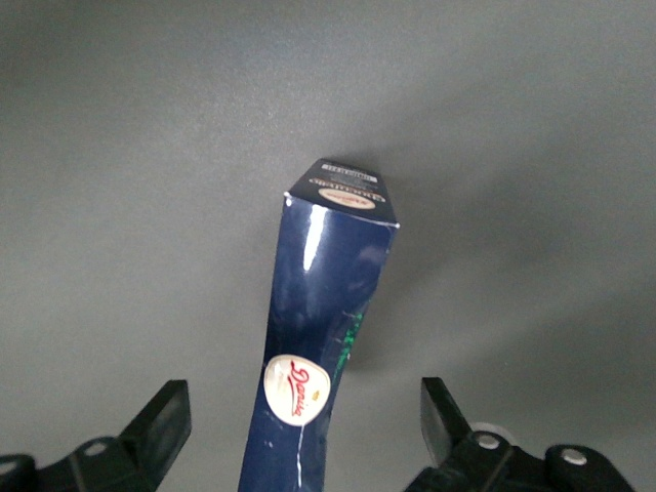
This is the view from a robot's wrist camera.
Query: How far is the point at <577, 57> from me, looking through this camera?
Result: The distance from the camera to the point at <577, 57> is 7.4 in.
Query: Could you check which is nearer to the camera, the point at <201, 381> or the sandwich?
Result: This image doesn't seem to have a sandwich in it.
Query: Point to the cookie box, then give the depth in inches.
Result: <308, 359>, 5.4 in
